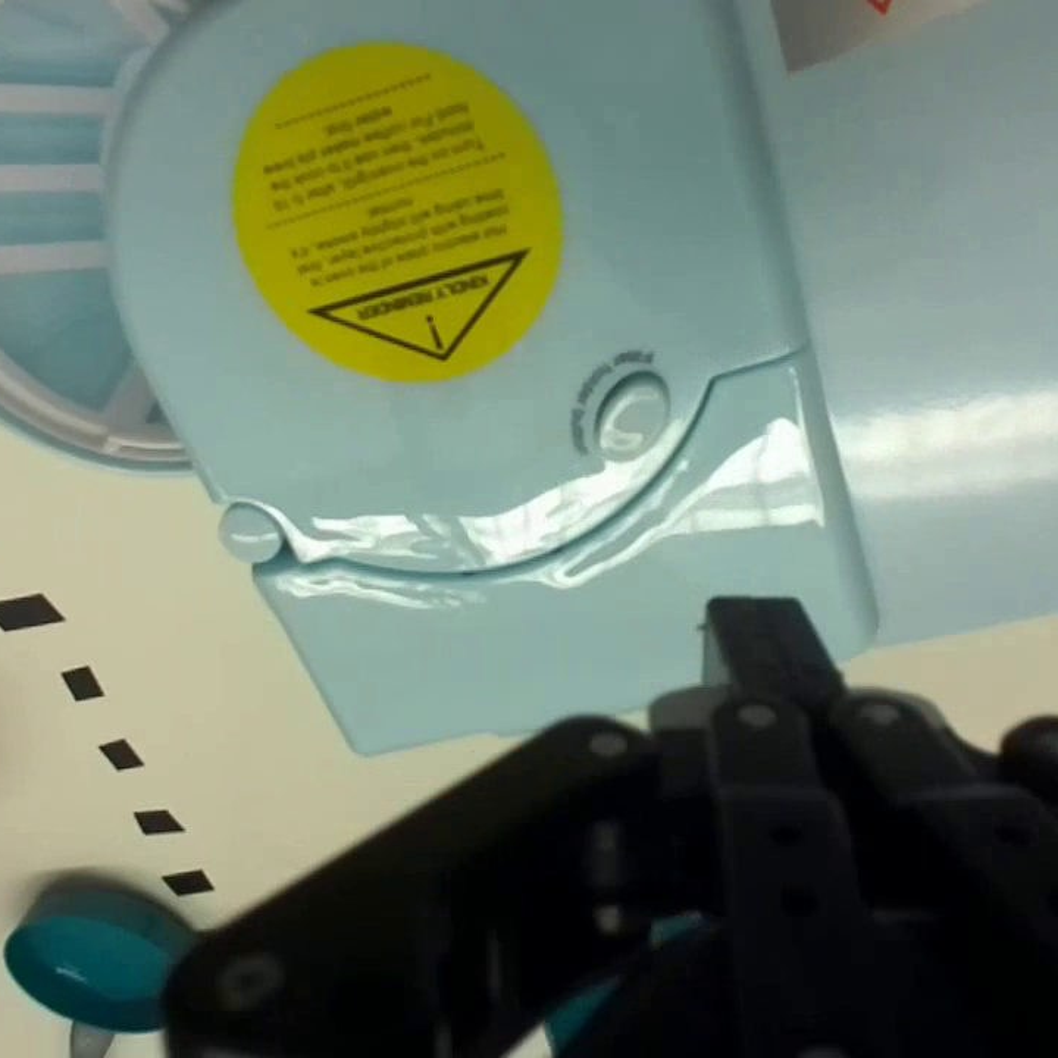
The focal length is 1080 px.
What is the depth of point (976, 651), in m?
0.457
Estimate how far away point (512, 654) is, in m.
0.264
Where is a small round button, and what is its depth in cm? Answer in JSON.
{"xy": [634, 416], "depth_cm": 22.4}
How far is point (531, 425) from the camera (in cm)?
22.9
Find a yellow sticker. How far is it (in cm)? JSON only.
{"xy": [398, 222], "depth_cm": 21.0}
